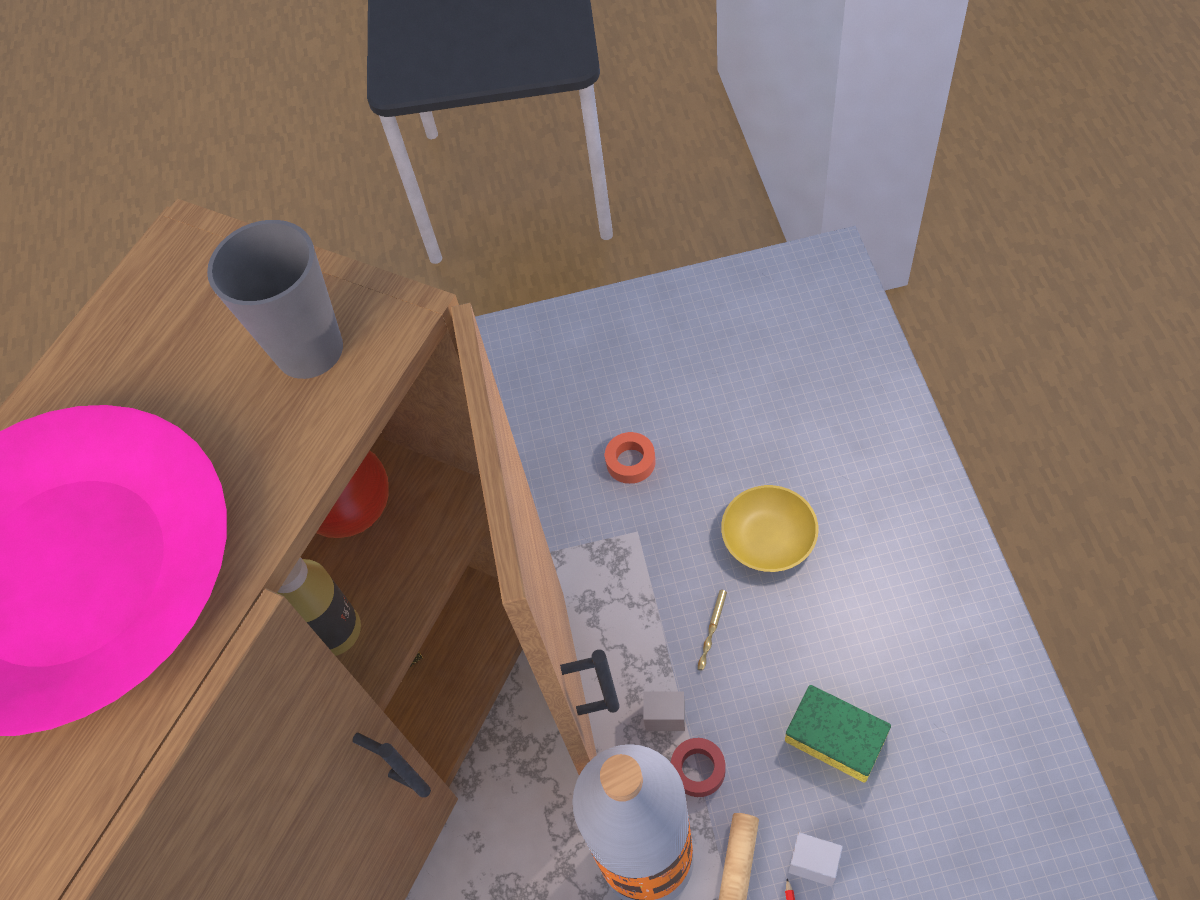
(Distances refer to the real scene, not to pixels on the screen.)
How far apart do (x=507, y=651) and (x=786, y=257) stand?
1.991 feet

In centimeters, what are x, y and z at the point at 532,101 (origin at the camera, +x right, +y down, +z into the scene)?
(-16.2, -83.4, 275.1)

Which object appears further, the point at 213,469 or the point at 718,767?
the point at 718,767

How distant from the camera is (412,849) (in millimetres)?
1061

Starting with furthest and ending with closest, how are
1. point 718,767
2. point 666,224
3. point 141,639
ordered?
point 666,224 > point 718,767 > point 141,639

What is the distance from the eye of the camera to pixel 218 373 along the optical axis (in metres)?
0.777

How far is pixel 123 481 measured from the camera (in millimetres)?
735

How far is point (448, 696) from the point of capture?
1.172 meters

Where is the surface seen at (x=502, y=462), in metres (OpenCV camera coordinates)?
(-0.063, 0.008, 0.742)

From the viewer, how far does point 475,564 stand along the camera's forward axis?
1.226 m

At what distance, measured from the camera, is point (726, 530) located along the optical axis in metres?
1.233

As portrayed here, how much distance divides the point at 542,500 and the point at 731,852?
0.433 metres

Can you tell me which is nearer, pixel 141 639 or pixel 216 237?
pixel 141 639

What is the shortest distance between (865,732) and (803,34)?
131.5 centimetres

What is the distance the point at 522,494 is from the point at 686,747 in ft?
1.231

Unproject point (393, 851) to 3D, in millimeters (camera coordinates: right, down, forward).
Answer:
(-183, 355, 1016)

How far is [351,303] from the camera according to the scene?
796 millimetres

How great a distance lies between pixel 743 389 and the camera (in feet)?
4.405

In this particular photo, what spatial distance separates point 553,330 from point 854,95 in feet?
2.614

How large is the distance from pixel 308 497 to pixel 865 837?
0.655 m

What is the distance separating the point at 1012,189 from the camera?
8.122 feet

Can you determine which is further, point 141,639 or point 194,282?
point 194,282

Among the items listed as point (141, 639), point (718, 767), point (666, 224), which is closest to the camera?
point (141, 639)
